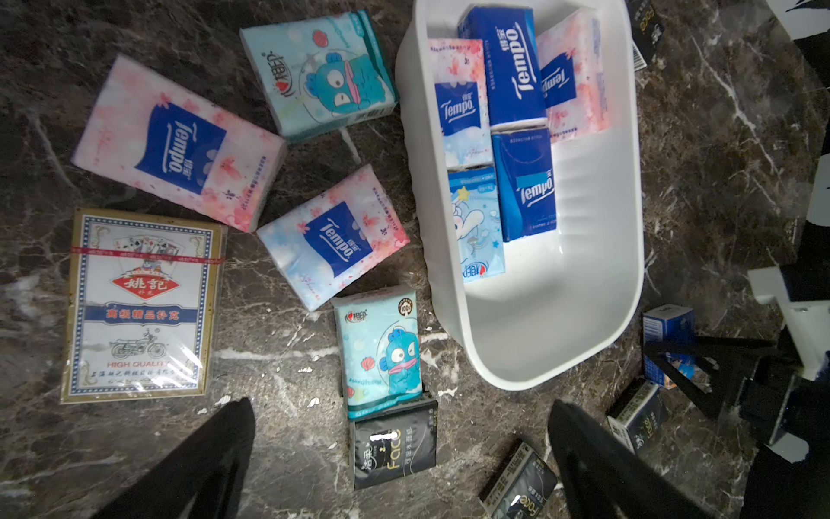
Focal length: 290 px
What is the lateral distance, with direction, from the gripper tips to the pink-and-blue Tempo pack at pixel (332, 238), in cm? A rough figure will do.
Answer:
Left: 4cm
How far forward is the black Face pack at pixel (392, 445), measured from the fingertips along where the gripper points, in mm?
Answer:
61mm
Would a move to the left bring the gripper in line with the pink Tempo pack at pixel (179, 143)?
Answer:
Yes
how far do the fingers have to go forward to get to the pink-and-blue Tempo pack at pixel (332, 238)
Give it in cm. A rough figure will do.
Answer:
9cm
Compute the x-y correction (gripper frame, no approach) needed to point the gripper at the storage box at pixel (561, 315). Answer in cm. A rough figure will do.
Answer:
Right: 13cm / down: 7cm
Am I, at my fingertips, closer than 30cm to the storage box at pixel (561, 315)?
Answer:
Yes
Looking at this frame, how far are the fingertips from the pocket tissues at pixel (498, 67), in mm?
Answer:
205mm
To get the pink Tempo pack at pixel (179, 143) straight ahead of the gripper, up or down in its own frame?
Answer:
Up
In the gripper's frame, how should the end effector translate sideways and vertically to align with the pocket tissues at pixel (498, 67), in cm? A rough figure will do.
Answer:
Right: 6cm / up: 10cm
